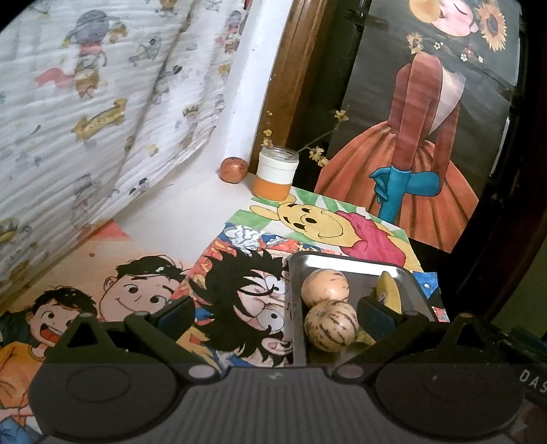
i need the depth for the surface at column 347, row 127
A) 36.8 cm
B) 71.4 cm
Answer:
B
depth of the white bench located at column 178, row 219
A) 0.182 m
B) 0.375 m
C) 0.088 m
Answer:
B
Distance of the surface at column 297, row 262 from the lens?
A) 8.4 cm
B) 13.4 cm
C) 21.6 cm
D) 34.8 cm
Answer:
D
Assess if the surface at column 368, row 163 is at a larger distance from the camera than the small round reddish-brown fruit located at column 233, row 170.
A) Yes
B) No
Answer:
A
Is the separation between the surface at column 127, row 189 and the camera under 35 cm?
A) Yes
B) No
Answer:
A
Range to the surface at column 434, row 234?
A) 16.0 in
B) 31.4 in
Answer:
B
